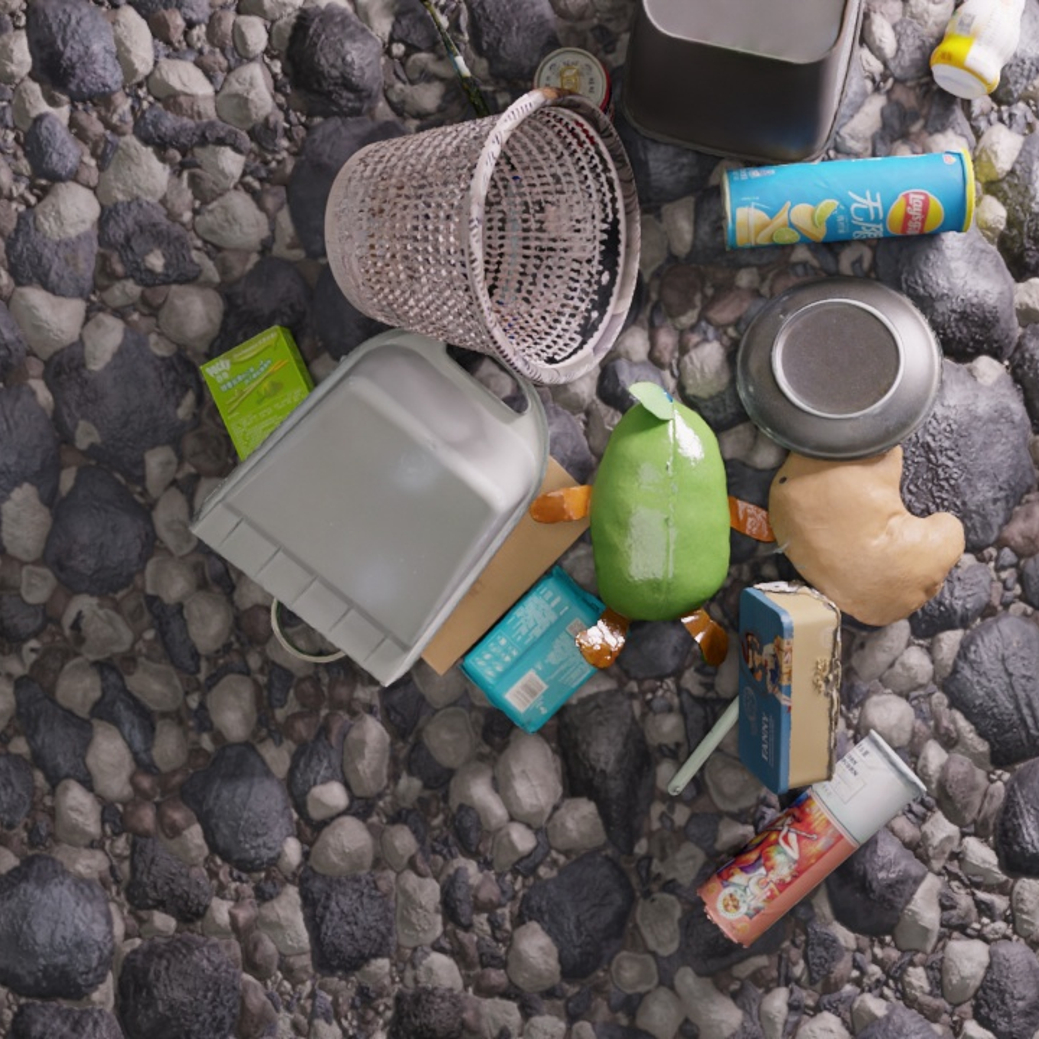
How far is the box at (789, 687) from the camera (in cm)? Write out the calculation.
Edges: (787, 582), (785, 793)
Physical span across the view: about 18.2 cm
Span in the image = sqrt((787 - 785)^2 + (793 - 582)^2) = 211 px
Focal length: about 1320 px
Distance = focal length * physical span / span in the image = 1320 * 18.2 / 211 = 113.9 cm
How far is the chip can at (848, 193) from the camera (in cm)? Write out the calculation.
Edges: (723, 208), (975, 189)
Physical span across the view: about 21.8 cm
Span in the image = sqrt((975 - 723)^2 + (208 - 189)^2) = 253 px
Distance = focal length * physical span / span in the image = 1320 * 21.8 / 253 = 113.7 cm
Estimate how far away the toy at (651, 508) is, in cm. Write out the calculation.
Edges: (633, 383), (716, 665)
Physical span across the view: about 25.5 cm
Span in the image = sqrt((716 - 633)^2 + (665 - 383)^2) = 294 px
Distance = focal length * physical span / span in the image = 1320 * 25.5 / 294 = 114.5 cm
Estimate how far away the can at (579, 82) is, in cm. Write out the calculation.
Edges: (539, 63), (611, 95)
Physical span across the view: about 6.7 cm
Span in the image = sqrt((611 - 539)^2 + (95 - 63)^2) = 79 px
Distance = focal length * physical span / span in the image = 1320 * 6.7 / 79 = 111.9 cm
